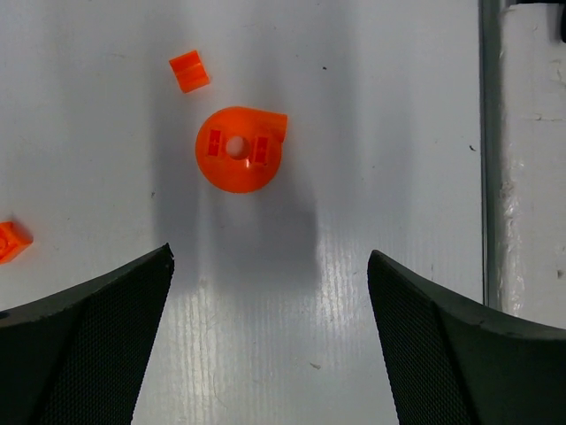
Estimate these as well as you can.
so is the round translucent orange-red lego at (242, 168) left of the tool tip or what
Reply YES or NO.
YES
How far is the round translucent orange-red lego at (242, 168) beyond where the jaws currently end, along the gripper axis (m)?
Roughly 0.056 metres.
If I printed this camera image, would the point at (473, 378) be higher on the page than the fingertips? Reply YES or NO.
NO.
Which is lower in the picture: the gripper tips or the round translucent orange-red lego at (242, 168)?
The gripper tips.
